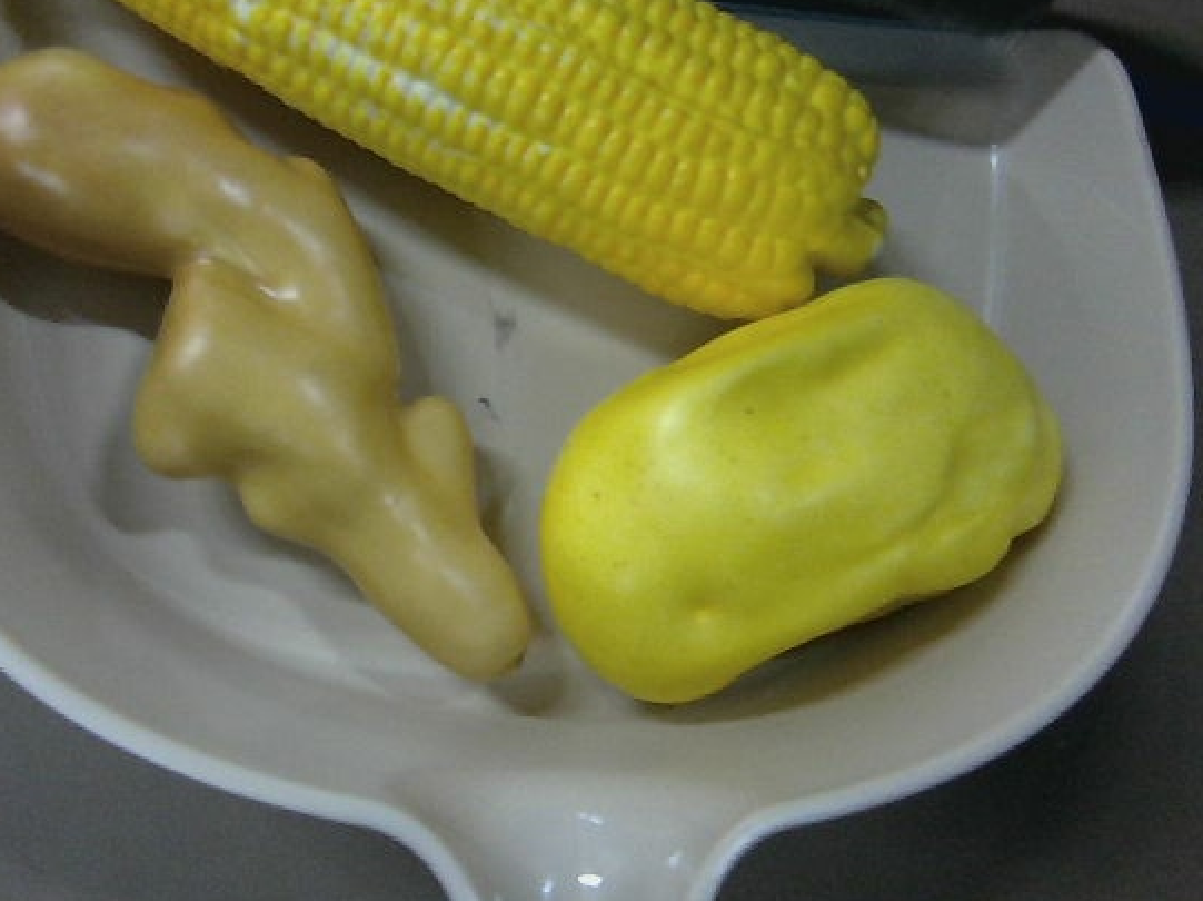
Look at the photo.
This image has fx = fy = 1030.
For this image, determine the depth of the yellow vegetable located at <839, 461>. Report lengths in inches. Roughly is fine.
About 6 inches
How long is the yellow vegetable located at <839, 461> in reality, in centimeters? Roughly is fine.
About 9 centimeters
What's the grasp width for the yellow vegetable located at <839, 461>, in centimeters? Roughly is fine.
About 5 centimeters
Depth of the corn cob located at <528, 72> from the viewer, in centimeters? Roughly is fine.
About 17 centimeters
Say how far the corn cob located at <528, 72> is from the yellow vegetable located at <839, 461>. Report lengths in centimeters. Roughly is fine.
About 8 centimeters
